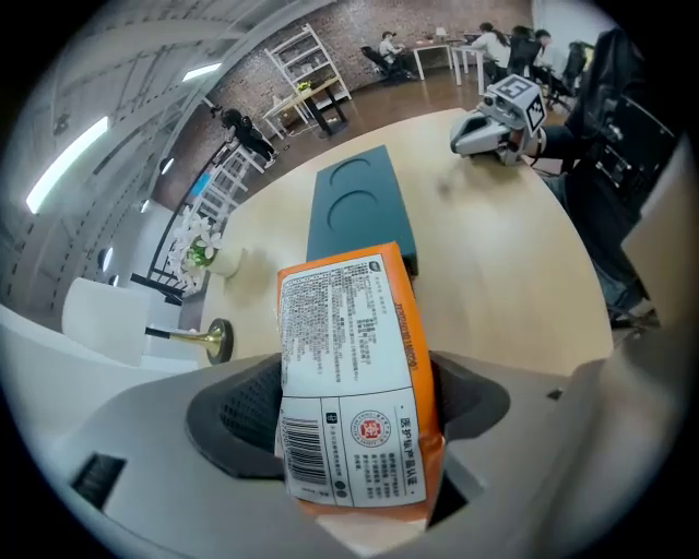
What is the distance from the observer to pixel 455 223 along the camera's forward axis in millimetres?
222

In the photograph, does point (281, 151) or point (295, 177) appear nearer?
point (295, 177)

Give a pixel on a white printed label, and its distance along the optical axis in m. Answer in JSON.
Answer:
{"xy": [347, 371], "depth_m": 0.062}

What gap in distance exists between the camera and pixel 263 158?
261.3 cm

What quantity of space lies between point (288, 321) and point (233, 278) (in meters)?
0.467

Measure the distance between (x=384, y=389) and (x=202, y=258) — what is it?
0.473 m

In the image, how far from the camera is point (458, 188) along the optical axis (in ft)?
0.777

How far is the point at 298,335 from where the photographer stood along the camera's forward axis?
0.075 meters

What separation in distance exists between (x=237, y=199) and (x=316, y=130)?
189.8 centimetres

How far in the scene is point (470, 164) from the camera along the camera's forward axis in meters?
0.239

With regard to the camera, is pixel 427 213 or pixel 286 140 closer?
pixel 427 213

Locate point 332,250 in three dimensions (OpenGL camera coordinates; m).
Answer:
(-0.024, 0.035, -0.212)

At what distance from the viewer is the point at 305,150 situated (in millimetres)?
2111

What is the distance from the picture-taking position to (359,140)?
402mm

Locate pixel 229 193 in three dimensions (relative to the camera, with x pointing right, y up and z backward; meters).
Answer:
(-2.430, 1.677, -2.658)

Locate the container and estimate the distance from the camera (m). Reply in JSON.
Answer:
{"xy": [355, 207], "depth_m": 0.222}

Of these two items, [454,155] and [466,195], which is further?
[454,155]

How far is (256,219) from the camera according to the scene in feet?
1.588

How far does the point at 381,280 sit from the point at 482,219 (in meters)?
0.242
